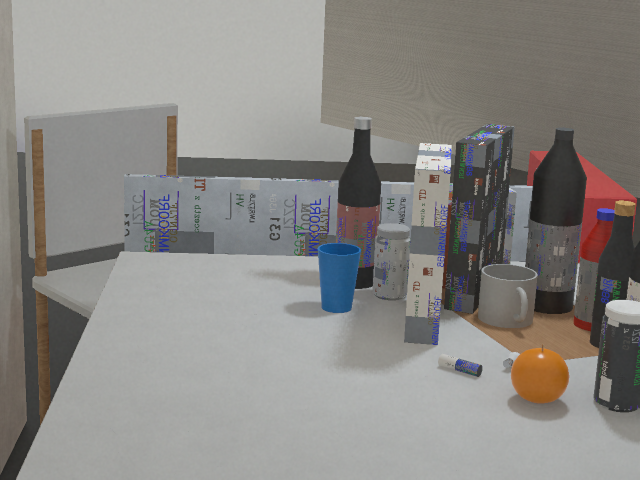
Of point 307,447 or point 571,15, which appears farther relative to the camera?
point 571,15

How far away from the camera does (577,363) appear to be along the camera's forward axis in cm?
169.4

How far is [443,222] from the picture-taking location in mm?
1689

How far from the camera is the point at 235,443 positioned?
1393mm

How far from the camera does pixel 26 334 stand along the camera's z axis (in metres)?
3.597

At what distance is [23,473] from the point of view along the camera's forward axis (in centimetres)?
129.8

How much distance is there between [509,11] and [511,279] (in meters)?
4.576

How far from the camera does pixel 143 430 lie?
1417 millimetres

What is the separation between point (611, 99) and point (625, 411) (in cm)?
452.7

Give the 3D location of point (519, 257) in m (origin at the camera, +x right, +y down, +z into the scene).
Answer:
(0.419, 0.037, 2.350)

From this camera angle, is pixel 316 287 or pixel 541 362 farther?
pixel 316 287

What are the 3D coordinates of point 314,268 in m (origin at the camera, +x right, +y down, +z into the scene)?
(-0.010, 0.054, 2.102)

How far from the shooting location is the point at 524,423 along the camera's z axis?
148.2 cm

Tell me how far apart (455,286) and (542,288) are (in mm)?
149

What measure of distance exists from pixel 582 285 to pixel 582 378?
0.761 feet

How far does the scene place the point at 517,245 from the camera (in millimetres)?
2343

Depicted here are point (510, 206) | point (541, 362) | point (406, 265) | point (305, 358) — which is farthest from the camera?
point (510, 206)

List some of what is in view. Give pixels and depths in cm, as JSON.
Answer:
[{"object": "mug", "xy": [507, 295], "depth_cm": 181.6}, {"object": "jar", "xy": [619, 358], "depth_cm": 150.3}]
